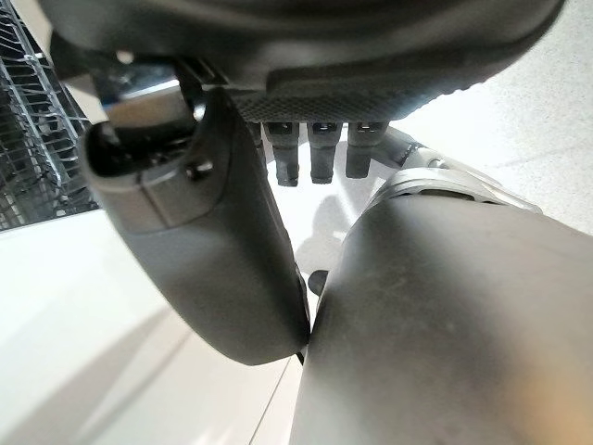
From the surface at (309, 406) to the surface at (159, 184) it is 2.2 inches.
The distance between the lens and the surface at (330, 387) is 2.5 inches.
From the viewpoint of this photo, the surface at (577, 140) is 21.7 inches away.
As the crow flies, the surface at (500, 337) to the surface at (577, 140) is 29.7 inches.
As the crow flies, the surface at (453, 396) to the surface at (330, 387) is 1.0 inches.
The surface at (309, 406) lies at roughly 2.5 inches from the camera.
